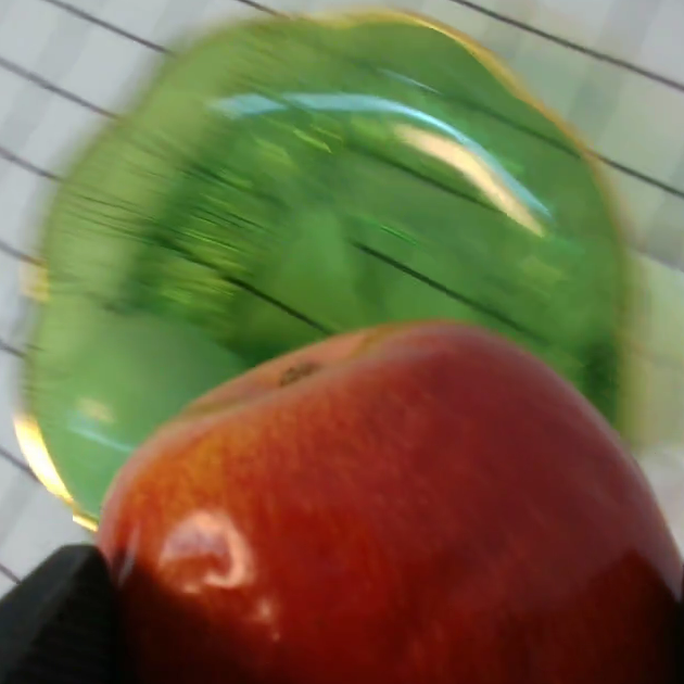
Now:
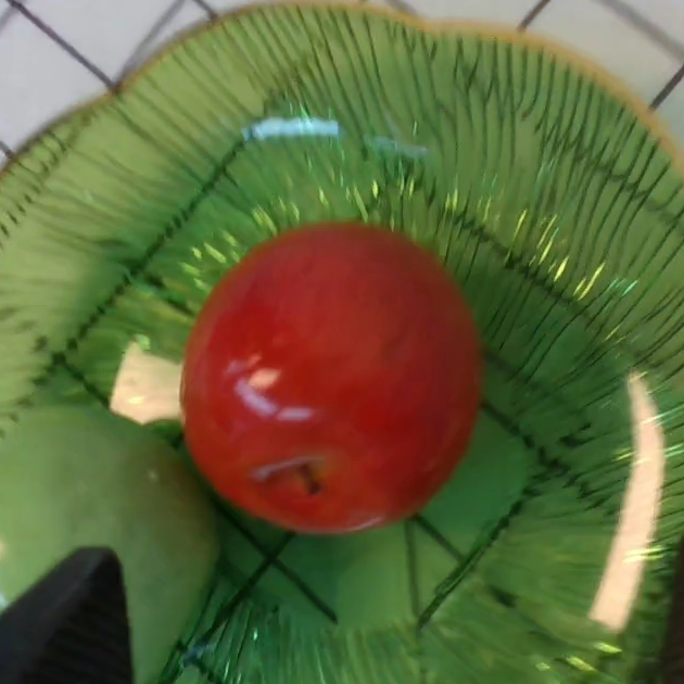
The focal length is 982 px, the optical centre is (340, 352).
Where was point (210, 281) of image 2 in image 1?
[226, 240]
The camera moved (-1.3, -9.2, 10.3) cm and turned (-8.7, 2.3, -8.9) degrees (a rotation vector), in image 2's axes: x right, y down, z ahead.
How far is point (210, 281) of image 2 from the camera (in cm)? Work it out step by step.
Match in image 1: (226, 240)
Lens distortion: small
Corrected for the turn = (226, 240) rotated by (8.7, -2.3, 8.9) degrees = (213, 64)
Disparity in y = 64 - 281 = -217 px
Pixels from centre = 64 - 352 = -288 px
Depth = (focal length * move down - pixels from centre * move ahead) / disparity = (982 * (-9.2) - (-288) * 10.3) / (-217) = (-9034.4 - (-2966.4)) / (-217) = -6068 / (-217) = 28.0 cm
